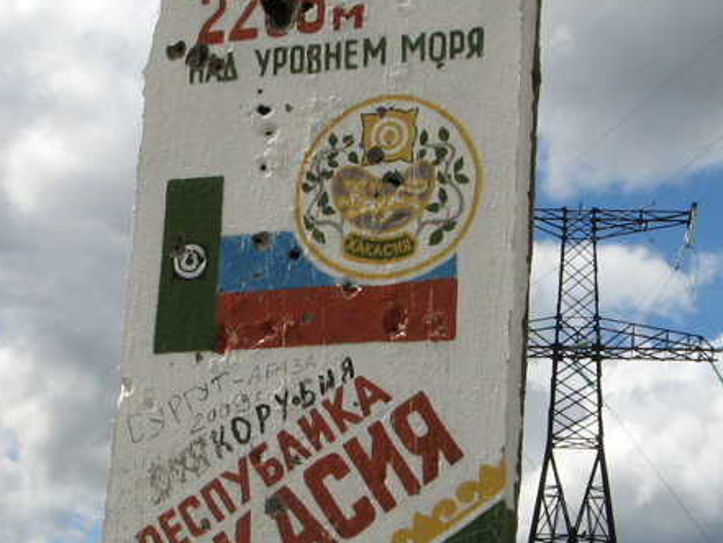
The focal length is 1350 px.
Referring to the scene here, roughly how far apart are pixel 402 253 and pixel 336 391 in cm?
76

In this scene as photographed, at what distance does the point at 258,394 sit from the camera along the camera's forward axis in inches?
263

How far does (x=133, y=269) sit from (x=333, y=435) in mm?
1471

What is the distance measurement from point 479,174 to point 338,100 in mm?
885

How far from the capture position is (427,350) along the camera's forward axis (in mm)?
6500

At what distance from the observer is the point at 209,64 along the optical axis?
23.9 ft

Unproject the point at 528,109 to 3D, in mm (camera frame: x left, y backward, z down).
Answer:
(-819, -6812, -798)

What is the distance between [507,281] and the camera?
21.3 feet

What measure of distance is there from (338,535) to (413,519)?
0.38 metres

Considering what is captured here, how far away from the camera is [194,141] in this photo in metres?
7.20

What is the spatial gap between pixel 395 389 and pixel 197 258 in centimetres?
131

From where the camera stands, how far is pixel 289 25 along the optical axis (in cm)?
724

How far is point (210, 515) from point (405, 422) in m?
1.09

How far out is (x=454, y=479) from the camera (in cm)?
631

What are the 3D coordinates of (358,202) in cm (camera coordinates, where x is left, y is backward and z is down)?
(2, -684, -34)

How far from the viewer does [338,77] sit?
7085mm

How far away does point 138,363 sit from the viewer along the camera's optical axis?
6.95 meters

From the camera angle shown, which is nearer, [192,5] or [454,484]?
[454,484]

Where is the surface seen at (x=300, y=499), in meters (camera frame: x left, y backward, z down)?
(0.29, -6.49, 1.11)
